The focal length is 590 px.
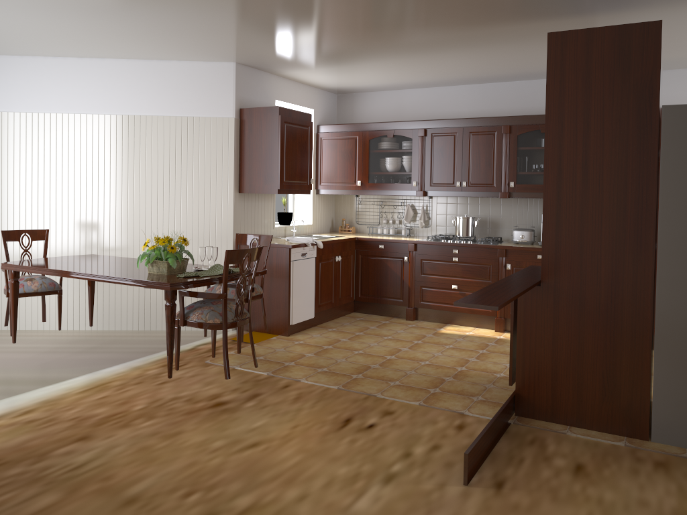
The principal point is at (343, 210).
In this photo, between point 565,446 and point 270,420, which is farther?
point 270,420

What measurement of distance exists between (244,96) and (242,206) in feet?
3.36

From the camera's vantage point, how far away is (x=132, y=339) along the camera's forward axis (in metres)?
5.06

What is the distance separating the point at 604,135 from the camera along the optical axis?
3.18 meters

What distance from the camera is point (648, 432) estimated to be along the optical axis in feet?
10.2

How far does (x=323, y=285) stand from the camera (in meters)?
5.73

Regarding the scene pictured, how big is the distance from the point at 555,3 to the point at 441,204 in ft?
10.1

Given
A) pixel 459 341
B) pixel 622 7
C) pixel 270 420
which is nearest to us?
pixel 270 420

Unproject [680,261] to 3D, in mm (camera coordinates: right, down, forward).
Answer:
(1717, 264, 3020)

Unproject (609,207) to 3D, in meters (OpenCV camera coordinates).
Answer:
(1.42, -0.01, 3.17)

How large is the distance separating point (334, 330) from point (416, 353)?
0.98 m

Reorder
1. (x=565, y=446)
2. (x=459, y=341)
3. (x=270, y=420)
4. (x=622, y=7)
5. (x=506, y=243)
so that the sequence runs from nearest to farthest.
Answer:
1. (x=565, y=446)
2. (x=270, y=420)
3. (x=622, y=7)
4. (x=459, y=341)
5. (x=506, y=243)

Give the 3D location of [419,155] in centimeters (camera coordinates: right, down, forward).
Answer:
(77, -56, 603)

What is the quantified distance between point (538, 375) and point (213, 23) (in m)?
3.12

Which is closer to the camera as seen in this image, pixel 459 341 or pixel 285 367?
pixel 285 367

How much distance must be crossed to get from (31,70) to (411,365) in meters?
4.16

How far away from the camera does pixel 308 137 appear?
5.68m

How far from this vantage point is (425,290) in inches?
233

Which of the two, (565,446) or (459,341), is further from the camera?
(459,341)

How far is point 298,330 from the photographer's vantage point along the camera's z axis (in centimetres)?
539

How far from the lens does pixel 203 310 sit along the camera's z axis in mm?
3476

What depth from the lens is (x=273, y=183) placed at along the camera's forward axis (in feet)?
17.4

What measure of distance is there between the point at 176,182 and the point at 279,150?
998 millimetres
